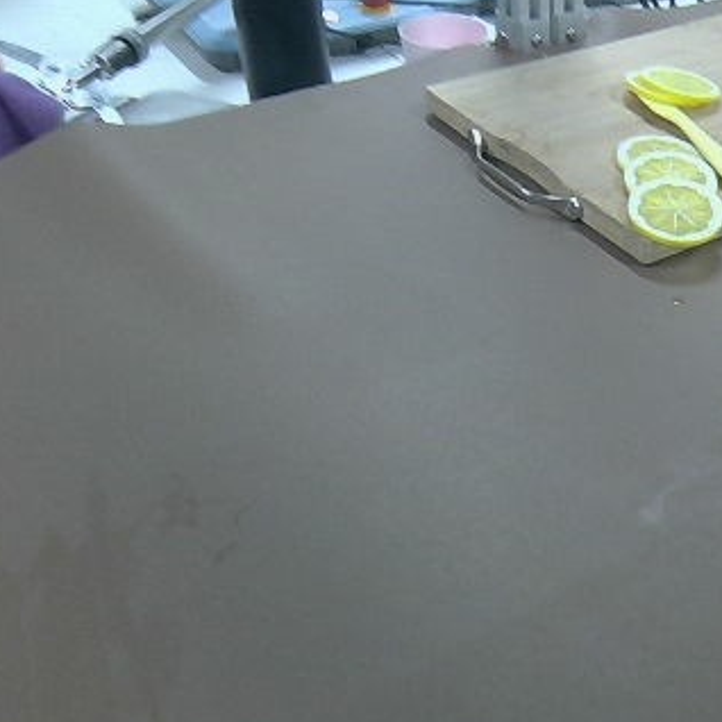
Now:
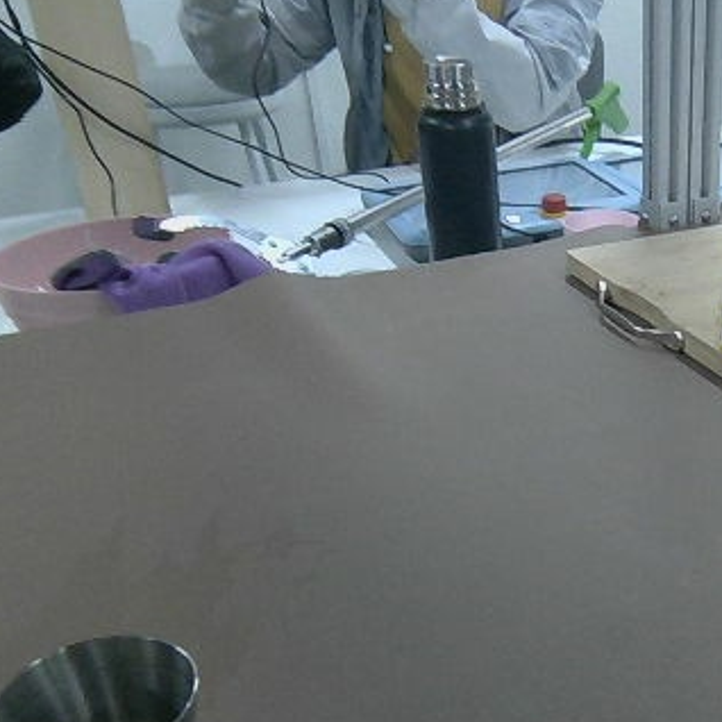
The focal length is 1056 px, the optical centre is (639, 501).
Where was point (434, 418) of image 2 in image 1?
[320, 323]
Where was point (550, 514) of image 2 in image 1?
[481, 445]
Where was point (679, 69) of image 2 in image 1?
out of view
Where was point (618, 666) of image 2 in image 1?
[596, 632]
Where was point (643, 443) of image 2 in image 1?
[562, 346]
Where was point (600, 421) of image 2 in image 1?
[508, 317]
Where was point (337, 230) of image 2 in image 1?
[128, 44]
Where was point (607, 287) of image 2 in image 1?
[482, 137]
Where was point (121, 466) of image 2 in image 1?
out of view
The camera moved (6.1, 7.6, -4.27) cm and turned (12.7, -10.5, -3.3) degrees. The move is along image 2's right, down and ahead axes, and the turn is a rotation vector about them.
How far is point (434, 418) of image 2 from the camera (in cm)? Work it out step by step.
Same point in image 1: (320, 323)
Lens distortion: small
Without the rotation = (320, 323) rotated by (-12.7, 10.5, 3.3) degrees = (529, 550)
Shift in y = 550 - 418 = 132 px
Pixels from centre = 550 - 501 = 49 px
Depth = (focal length * move down - pixels from centre * move ahead) / shift = (1056 * 7.6 - 49 * (-4.27)) / 132 = (8025.6 - (-209.23)) / 132 = 8234.83 / 132 = 62.4 cm
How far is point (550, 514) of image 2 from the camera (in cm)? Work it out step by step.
Same point in image 1: (481, 445)
Lens distortion: small
Without the rotation = (481, 445) rotated by (-12.7, 10.5, 3.3) degrees = (672, 677)
Shift in y = 677 - 514 = 163 px
Pixels from centre = 677 - 501 = 176 px
Depth = (focal length * move down - pixels from centre * move ahead) / shift = (1056 * 7.6 - 176 * (-4.27)) / 163 = (8025.6 - (-751.52)) / 163 = 8777.12 / 163 = 53.8 cm
